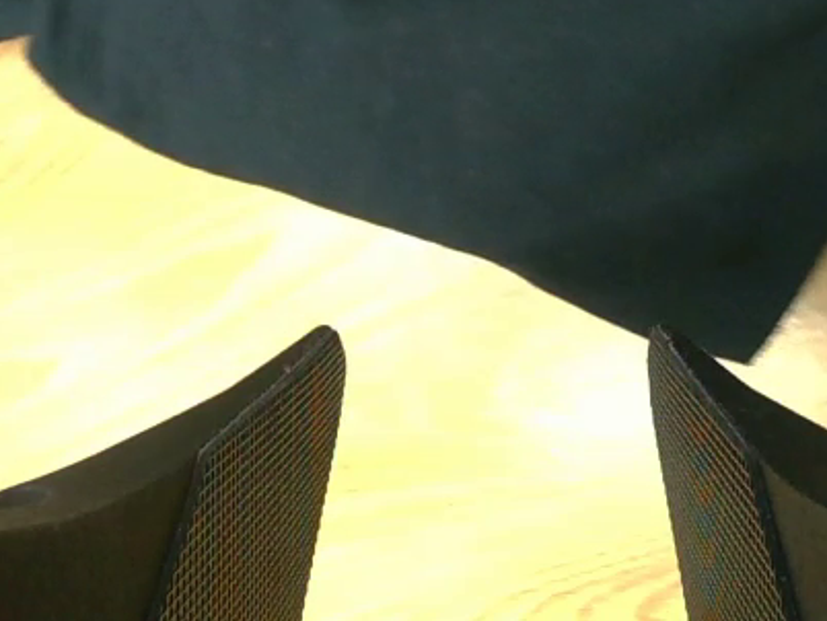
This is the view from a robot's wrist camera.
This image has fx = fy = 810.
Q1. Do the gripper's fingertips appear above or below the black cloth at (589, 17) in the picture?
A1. below

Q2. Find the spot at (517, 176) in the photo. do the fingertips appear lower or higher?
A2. lower

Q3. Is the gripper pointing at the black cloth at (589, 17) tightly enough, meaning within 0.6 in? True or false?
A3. false

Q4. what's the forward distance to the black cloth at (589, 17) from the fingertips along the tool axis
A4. 6.5 cm

